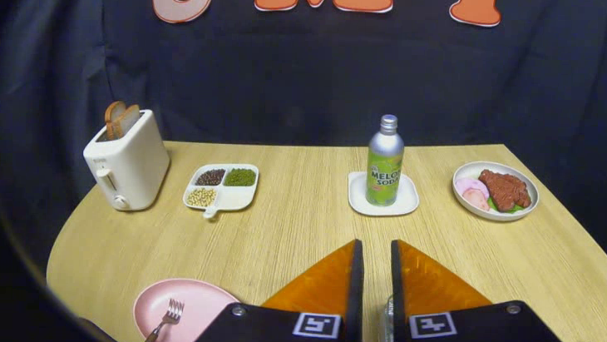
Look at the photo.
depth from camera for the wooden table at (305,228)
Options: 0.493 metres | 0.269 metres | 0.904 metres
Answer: 0.493 metres
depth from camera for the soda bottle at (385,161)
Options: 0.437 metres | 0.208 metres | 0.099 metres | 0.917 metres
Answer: 0.437 metres
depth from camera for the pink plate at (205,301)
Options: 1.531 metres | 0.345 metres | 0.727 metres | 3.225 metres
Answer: 0.345 metres
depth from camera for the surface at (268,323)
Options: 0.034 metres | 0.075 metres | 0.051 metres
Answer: 0.075 metres
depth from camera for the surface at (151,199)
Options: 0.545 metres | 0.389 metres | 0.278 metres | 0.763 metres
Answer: 0.545 metres
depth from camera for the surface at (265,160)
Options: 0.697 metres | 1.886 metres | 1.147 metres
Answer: 0.697 metres
